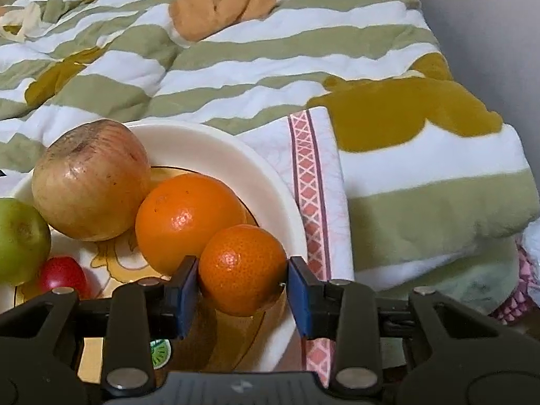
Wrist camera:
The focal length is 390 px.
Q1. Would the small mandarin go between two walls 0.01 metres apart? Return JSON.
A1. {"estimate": false}

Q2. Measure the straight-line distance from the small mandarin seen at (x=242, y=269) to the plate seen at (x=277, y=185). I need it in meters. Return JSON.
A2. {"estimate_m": 0.091}

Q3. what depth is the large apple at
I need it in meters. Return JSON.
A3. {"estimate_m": 0.194}

